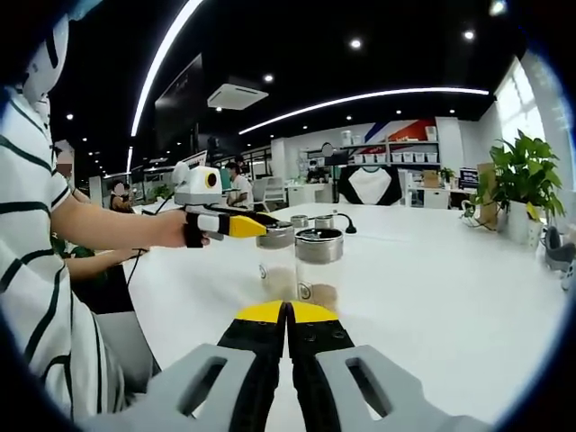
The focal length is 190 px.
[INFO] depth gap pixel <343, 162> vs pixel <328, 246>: 3.6 m.
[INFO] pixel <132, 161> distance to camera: 4.0 m.
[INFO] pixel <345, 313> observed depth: 0.2 m.
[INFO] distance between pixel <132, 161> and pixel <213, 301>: 6.0 m.
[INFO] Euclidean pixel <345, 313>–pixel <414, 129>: 5.4 m.
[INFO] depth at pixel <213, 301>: 0.3 m.
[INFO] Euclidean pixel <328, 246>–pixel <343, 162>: 3.9 m.
